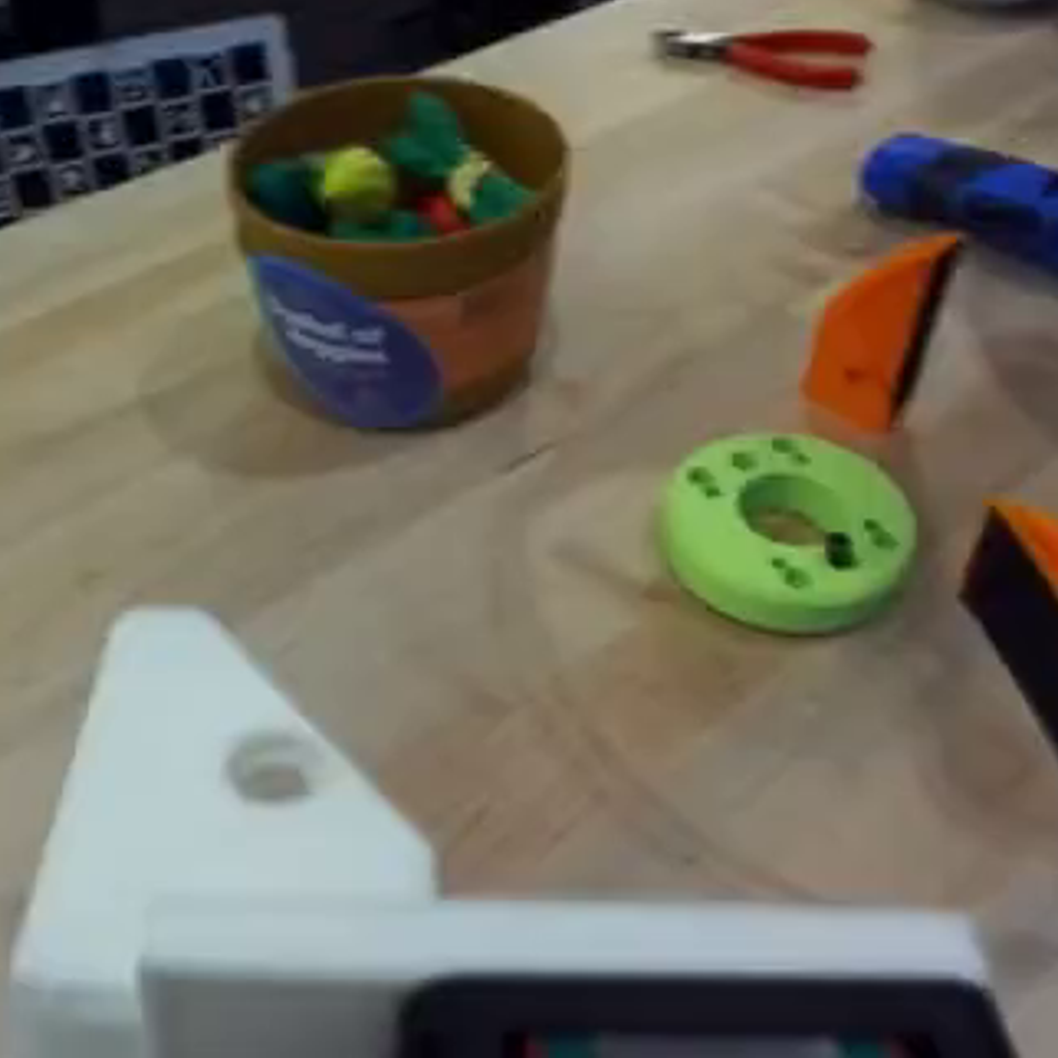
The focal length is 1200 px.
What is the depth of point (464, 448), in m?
0.50
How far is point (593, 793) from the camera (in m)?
0.37
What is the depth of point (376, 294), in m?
0.45
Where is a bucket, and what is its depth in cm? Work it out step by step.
Position in the image: (399, 320)
Edges: (244, 253), (550, 253)
Span in the image = 550 - 244 = 306 px
Real span: about 11.9 cm
Distance from the camera = focal length * real span / span in the image = 1200 * 11.9 / 306 = 46.7 cm
